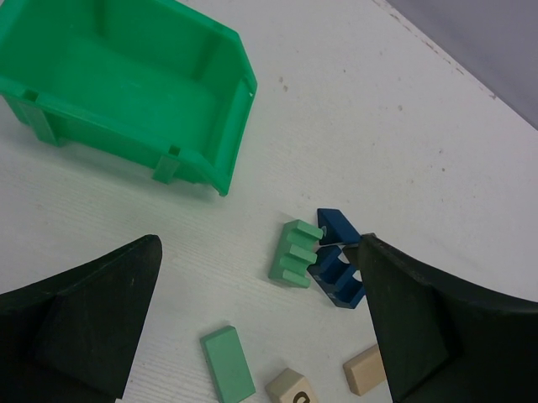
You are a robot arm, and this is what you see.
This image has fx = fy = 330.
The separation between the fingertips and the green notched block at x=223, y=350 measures 0.166 metres.
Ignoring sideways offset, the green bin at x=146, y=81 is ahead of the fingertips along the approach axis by 0.210 metres.
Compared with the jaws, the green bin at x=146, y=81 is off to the left.
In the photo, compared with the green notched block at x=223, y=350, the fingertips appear higher.
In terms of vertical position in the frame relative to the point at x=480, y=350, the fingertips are further up.
